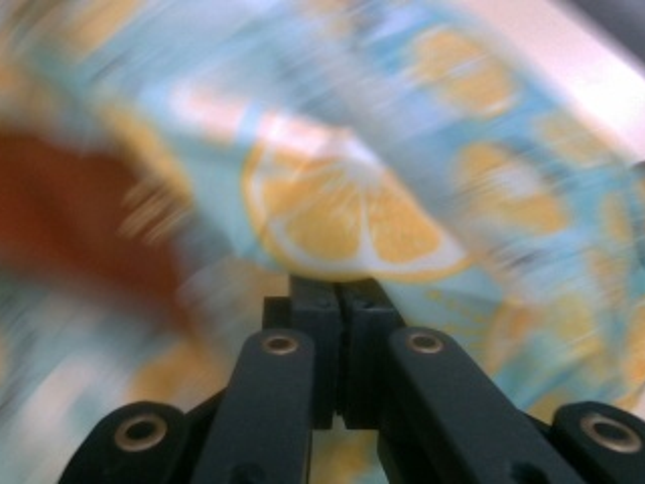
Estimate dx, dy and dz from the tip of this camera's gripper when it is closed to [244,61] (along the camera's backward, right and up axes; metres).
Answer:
(-0.069, -0.032, 0.083)

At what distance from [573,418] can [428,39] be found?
194 mm

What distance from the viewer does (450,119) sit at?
7.78 inches

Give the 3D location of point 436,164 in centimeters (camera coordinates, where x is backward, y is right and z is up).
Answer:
(-18.7, 4.7, 3.2)

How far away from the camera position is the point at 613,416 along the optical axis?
64mm

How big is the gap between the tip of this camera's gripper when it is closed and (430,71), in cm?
13.6

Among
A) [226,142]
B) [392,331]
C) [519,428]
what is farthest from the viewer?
[226,142]

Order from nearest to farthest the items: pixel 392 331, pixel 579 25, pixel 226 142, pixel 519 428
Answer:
pixel 519 428, pixel 392 331, pixel 226 142, pixel 579 25

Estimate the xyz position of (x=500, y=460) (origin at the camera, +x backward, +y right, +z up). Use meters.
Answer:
(-0.050, 0.020, -0.024)

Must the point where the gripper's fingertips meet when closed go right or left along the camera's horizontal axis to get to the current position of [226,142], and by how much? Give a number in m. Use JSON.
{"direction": "left", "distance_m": 0.034}

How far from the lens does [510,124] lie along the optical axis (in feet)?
0.668

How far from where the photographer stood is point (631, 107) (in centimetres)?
31.4

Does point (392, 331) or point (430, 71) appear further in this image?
point (430, 71)

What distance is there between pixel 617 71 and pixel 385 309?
1.122 feet

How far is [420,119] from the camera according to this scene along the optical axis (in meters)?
0.194

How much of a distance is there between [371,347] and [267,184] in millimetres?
88

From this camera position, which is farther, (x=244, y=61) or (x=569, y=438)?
(x=244, y=61)

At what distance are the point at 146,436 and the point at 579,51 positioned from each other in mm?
379

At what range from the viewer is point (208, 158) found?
158mm

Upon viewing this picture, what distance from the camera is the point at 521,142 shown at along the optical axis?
7.87 inches

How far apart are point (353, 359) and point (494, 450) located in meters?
0.032

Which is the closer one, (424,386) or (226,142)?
(424,386)

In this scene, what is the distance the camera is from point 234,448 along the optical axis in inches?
2.00

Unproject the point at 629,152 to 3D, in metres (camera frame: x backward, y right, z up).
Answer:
(-0.294, 0.193, 0.057)

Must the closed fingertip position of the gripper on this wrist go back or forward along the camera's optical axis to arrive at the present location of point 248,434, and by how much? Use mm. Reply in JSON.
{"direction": "back", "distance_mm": 60}

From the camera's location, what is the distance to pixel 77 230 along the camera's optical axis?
161 mm
